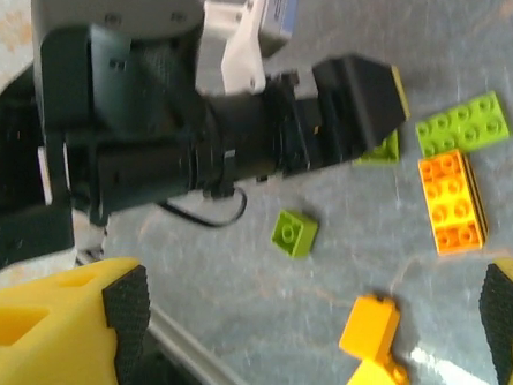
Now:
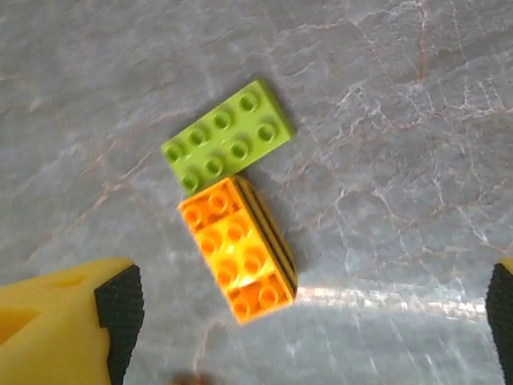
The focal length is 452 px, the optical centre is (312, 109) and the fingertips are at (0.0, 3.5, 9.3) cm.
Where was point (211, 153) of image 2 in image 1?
[449, 133]
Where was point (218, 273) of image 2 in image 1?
[432, 213]
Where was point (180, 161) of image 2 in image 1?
[426, 136]
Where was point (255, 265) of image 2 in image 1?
[461, 212]
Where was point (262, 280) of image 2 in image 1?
[463, 224]
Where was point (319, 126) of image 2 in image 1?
out of view
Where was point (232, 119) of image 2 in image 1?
[469, 113]
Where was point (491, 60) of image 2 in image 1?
out of view
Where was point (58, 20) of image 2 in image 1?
[369, 38]
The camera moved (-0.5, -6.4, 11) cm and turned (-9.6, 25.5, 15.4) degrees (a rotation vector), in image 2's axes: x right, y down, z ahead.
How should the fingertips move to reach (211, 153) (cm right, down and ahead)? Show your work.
In image 1: (449, 133)
Lens distortion: small
Corrected for the turn = (449, 133) rotated by (9.6, -25.5, -15.4) degrees = (237, 48)
Parallax in y = 48 - 153 = -105 px
Pixels from centre = 48 - 109 = -61 px
Depth = (focal length · move down - pixels from centre · move ahead) / parallax = (452 · (-6.4) - (-61) · 11) / (-105) = (-2892.8 - (-671)) / (-105) = -2221.8 / (-105) = 21.2 cm
Right of the camera = (x - centre x) · depth / focal length = (211 - 312) · 21.2 / 452 = -4.7 cm
Down from the camera = (y - centre y) · depth / focal length = (153 - 109) · 21.2 / 452 = 2.1 cm
From the fingertips = (right, down, depth) - fingertips = (-4.7, 2.1, 21.2) - (0.0, 3.5, 9.3) = (-4.7, -1.4, 11.9) cm
Between the fingers? no
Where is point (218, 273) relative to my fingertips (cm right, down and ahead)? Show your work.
In image 1: (432, 213)
Lens distortion: small
Corrected for the turn = (432, 213) rotated by (9.6, -25.5, -15.4) degrees = (241, 126)
Parallax in y = 126 - 273 = -147 px
Pixels from centre = 126 - 109 = 17 px
Depth = (focal length · move down - pixels from centre · move ahead) / parallax = (452 · (-6.4) - 17 · 11) / (-147) = (-2892.8 - 187) / (-147) = -3079.8 / (-147) = 21.0 cm
Right of the camera = (x - centre x) · depth / focal length = (218 - 312) · 21.0 / 452 = -4.4 cm
Down from the camera = (y - centre y) · depth / focal length = (273 - 109) · 21.0 / 452 = 7.6 cm
From the fingertips = (right, down, depth) - fingertips = (-4.4, 7.6, 21.0) - (0.0, 3.5, 9.3) = (-4.4, 4.1, 11.7) cm
Between the fingers? no
